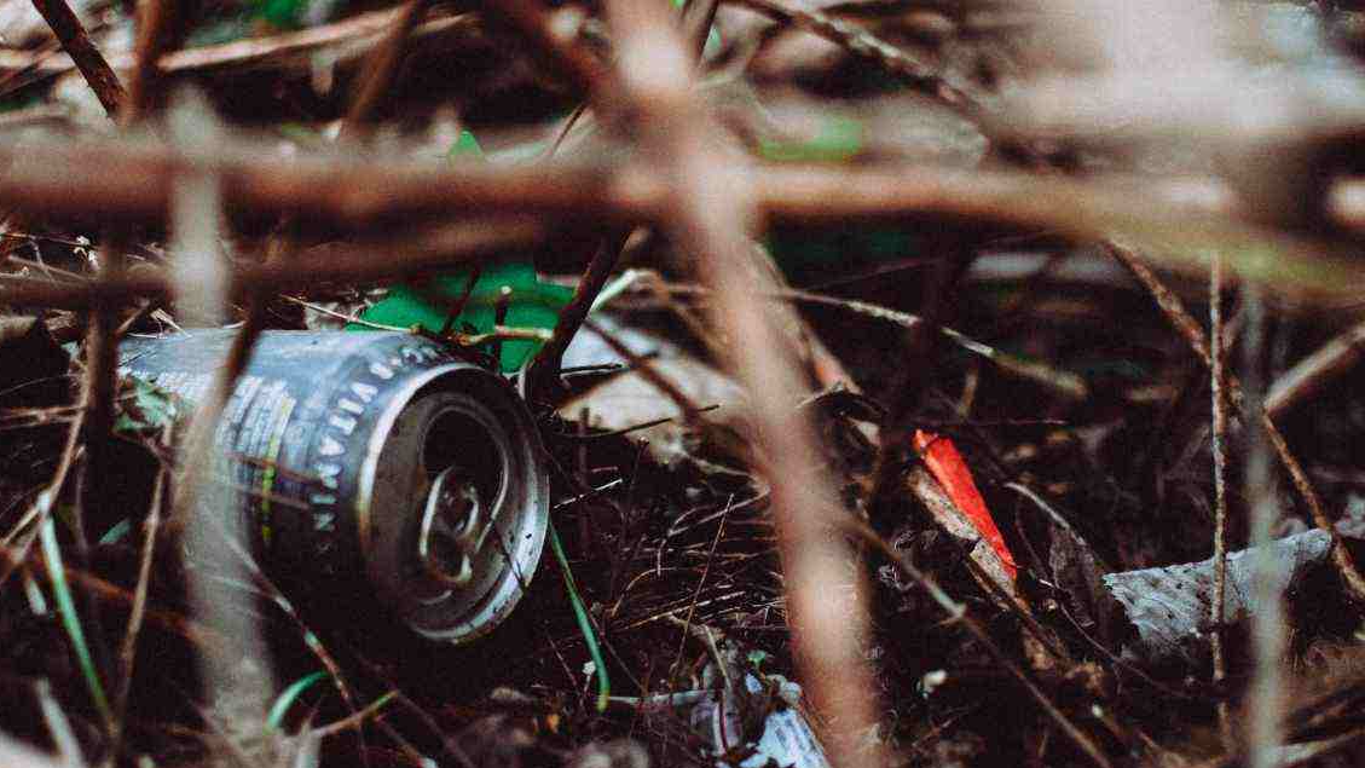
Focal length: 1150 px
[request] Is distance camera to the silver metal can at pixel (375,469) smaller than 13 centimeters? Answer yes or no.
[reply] No.
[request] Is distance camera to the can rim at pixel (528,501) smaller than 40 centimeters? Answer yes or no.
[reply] Yes.
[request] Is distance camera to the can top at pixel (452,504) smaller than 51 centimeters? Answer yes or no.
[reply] Yes.
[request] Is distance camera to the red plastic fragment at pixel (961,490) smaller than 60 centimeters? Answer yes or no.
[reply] Yes.
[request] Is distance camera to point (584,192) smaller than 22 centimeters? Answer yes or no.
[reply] Yes.
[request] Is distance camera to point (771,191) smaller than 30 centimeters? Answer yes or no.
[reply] Yes.
